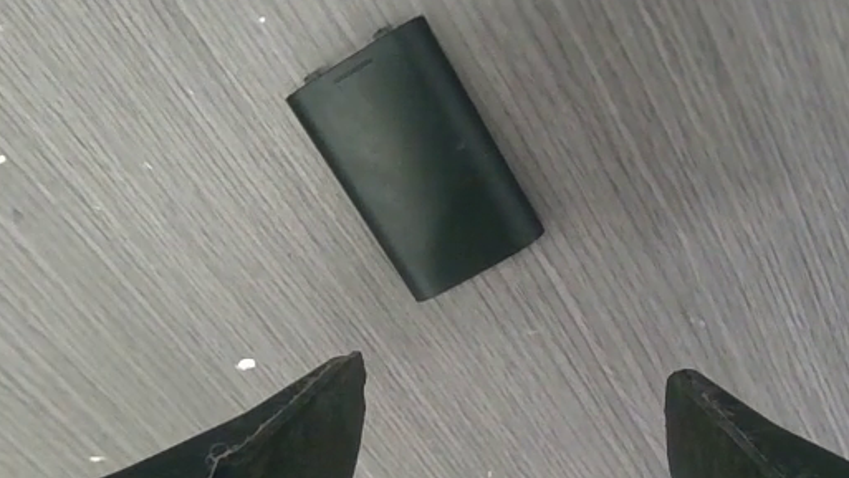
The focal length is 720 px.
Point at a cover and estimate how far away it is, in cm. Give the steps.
Pixel: (416, 156)
Opposite edges: (352, 54), (479, 273)
Apparent size = sqrt((479 - 352)^2 + (273 - 54)^2) = 253 px
True size ≈ 6.2 cm
Distance from the camera = focal length * true size / apparent size = 720 * 6.2 / 253 = 17.6 cm
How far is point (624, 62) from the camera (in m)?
0.176
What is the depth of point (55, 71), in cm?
17.2
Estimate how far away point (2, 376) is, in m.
0.208
